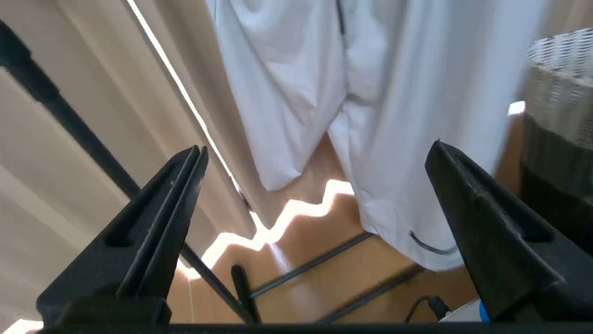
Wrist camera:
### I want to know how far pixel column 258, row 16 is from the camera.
Depth: 353 millimetres.

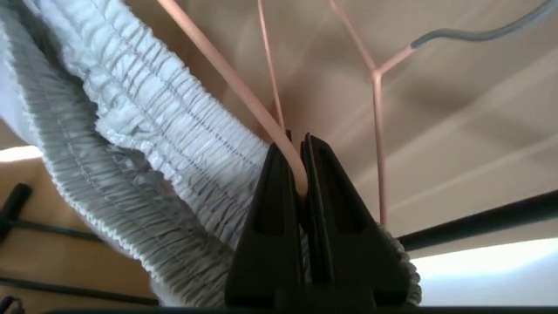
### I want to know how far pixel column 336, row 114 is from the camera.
Depth: 546 millimetres.

